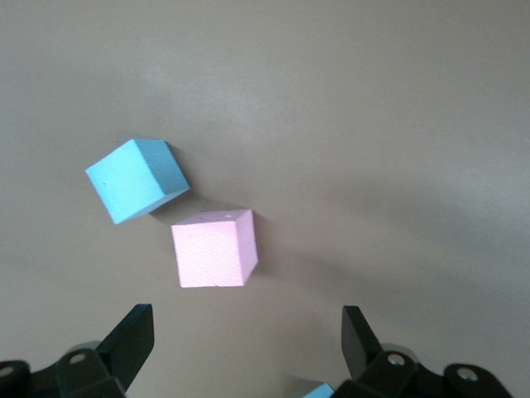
Along the gripper's forward direction, how far do the fingertips have left to the pink block near (216, 253)?
12.5 cm
Along the gripper's forward direction, how far do the fingertips have left to the light blue block near (138, 177)?
13.5 cm
Does the pink block near (216, 253) sit on the left-hand side of the gripper in this picture?
yes
What's the left-right separation from the fingertips to the light blue block near (138, 177)?
left by 10.8 cm
What's the vertical misalignment between the gripper heading and the light blue block near (138, 177), seen in the wrist cam?
up by 7.3 cm
